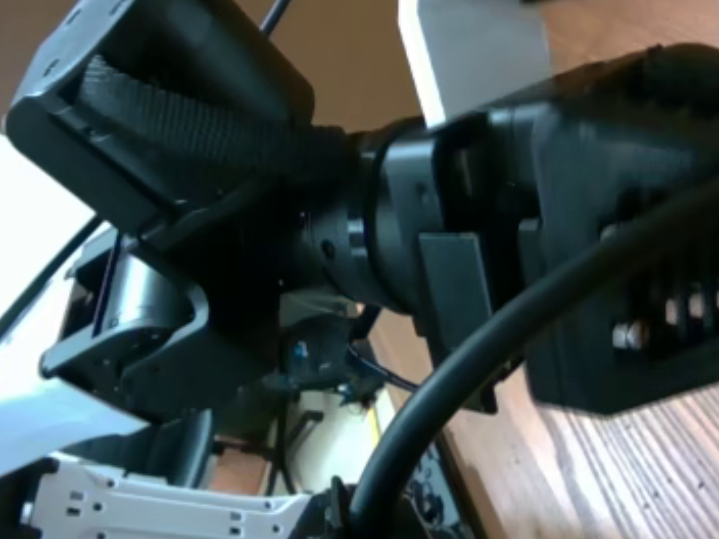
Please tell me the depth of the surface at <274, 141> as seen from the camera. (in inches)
About 7.2 inches from the camera.
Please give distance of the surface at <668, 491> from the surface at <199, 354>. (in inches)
It's about 13.5 inches.
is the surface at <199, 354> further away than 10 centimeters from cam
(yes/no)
Yes.
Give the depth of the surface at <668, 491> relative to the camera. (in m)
That's 0.421 meters.
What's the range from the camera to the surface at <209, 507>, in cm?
Roughly 45.2 centimeters.
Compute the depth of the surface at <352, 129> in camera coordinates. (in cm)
Around 90.8 centimeters.
